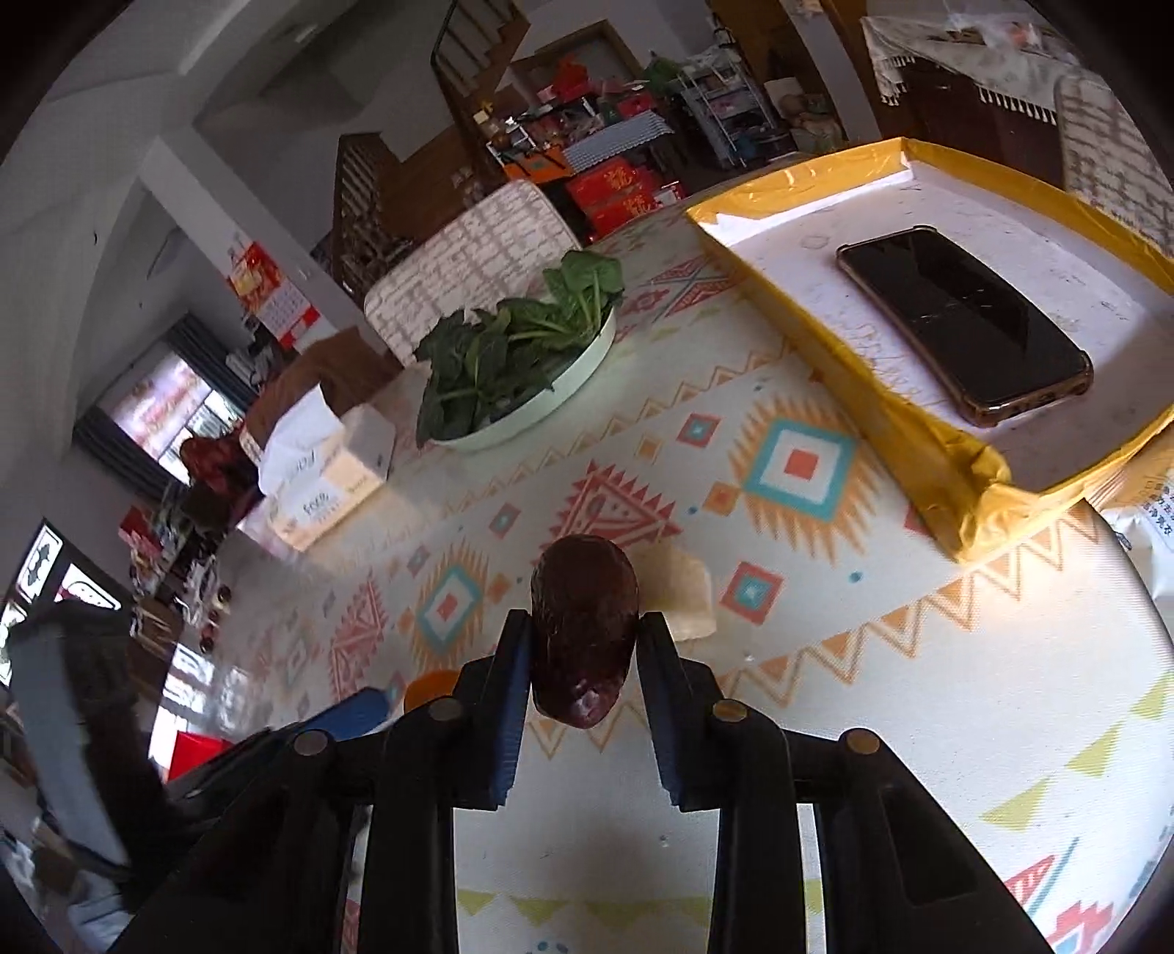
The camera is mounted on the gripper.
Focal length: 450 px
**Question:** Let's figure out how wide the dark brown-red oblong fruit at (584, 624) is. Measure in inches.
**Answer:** ~1 inch

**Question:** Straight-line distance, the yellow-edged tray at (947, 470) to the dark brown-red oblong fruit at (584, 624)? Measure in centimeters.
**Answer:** ~11 centimeters

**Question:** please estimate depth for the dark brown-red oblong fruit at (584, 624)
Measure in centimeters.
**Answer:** ~11 centimeters

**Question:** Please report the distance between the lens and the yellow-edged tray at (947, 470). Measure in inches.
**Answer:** ~4 inches

